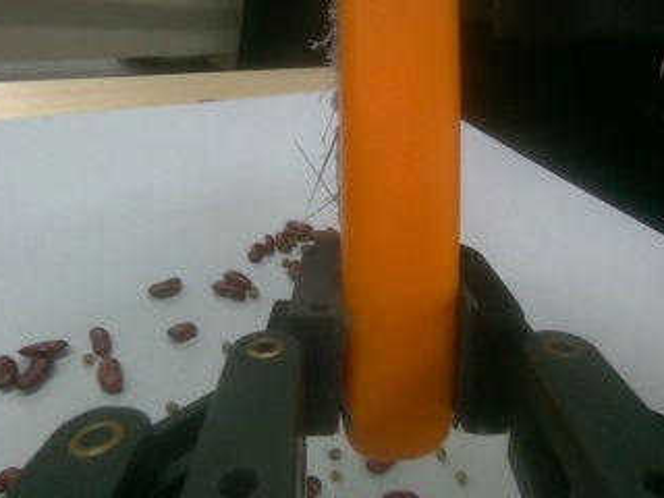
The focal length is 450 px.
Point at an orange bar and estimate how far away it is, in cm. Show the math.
Location: (399, 239)
Opposite edges: (341, 230), (459, 230)
Apparent size = 459 - 341 = 118 px
Real size ≈ 2.2 cm
Distance from the camera = focal length × real size / apparent size = 450 × 2.2 / 118 = 8.4 cm
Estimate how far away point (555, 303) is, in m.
0.300
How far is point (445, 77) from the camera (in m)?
0.077
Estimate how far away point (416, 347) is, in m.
0.083
